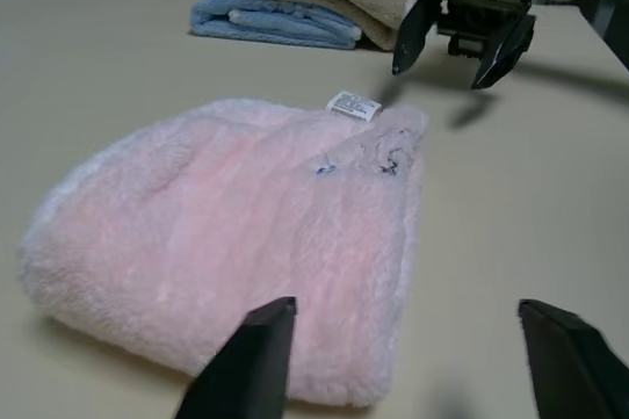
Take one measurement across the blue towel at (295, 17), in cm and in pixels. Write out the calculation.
Real span ≈ 16.1 cm
Opposite edges: (193, 7), (353, 23)
Span in pixels = sqrt((353 - 193)^2 + (23 - 7)^2) = 161 px
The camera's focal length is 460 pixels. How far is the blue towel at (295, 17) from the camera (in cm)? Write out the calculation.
Depth = focal length * real span / span in pixels = 460 * 16.1 / 161 = 46.0 cm
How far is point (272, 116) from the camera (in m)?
0.23
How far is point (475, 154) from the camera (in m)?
0.29
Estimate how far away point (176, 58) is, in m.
0.41
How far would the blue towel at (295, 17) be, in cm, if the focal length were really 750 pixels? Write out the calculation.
Depth = focal length * real span / span in pixels = 750 * 16.1 / 161 = 75.0 cm
